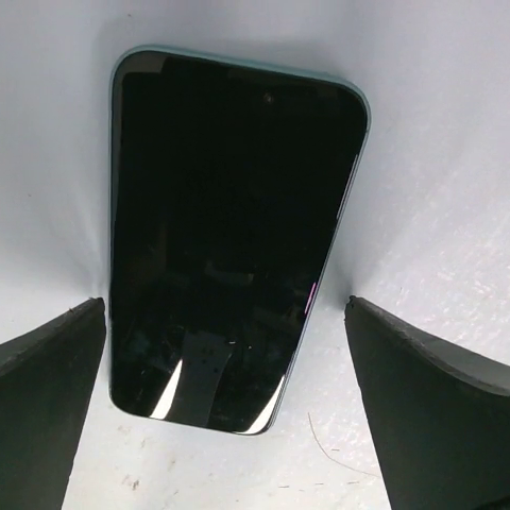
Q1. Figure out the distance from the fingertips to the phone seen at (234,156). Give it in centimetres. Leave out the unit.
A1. 5.5

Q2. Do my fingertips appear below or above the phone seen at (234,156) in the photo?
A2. below

